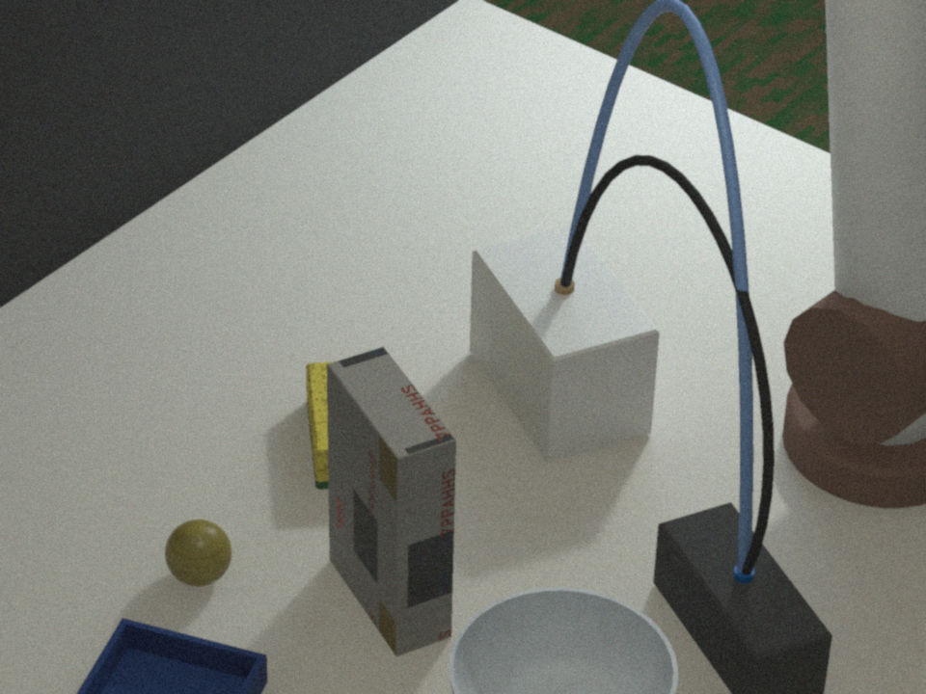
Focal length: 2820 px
Input: Which of these is closer to the viewer: point column 364, row 161 or the box located at column 391, row 499? Format: JSON
Output: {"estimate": "box located at column 391, row 499"}
Input: What's the straight distance from the box located at column 391, row 499 over to the ball located at column 198, row 552 (meters)? Format: JSON
Output: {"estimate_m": 0.16}
Input: Along the viewing direction, how far away is the ball located at column 198, row 552 (meters)? Format: JSON
Output: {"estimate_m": 1.78}
Input: Let me know the depth of point column 915, row 363. (Unit: meters) Format: JSON
Output: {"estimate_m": 1.80}
Input: Which of point column 520, row 419 and point column 750, row 360 is at the front, depth-wise? Format: JSON
Output: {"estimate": "point column 750, row 360"}
Input: How far away from the viewer does point column 912, row 434 sit (meters)? Format: JSON
Output: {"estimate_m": 1.87}
